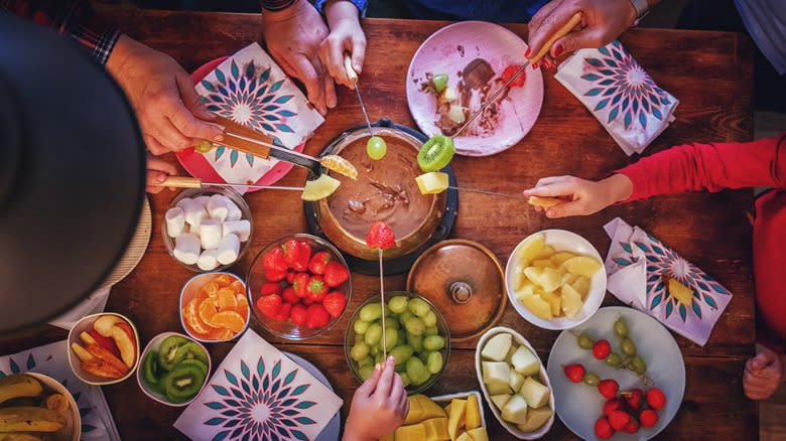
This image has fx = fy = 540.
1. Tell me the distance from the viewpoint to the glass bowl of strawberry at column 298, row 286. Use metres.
Its depth is about 0.714 metres.
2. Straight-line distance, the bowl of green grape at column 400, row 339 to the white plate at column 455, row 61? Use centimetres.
It comes to 41.1 centimetres.
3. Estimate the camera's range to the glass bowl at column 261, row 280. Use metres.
Maybe 0.728 metres.
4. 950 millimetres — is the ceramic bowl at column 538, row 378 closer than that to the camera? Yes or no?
Yes.
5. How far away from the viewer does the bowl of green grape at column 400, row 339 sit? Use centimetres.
Roughly 72.0 centimetres.
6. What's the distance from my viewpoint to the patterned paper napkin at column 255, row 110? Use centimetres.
The depth is 76.7 centimetres.
